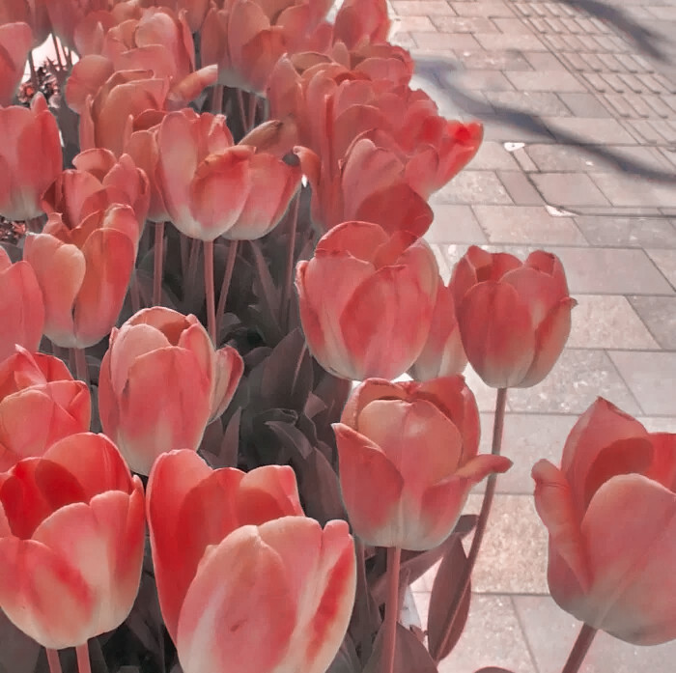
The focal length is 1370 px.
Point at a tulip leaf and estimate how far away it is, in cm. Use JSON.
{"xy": [445, 601], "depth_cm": 68.7}
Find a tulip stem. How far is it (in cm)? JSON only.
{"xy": [479, 523], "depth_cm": 64.4}
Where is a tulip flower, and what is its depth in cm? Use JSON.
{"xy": [409, 461], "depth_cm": 48.7}
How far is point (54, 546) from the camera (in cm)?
43.9
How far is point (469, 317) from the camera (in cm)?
56.6
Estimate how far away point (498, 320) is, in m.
0.561
